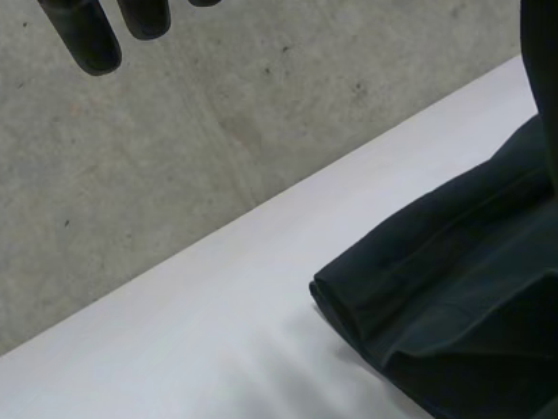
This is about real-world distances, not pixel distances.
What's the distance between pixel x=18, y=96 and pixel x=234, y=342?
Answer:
385mm
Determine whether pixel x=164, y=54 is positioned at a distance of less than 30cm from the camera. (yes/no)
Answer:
no
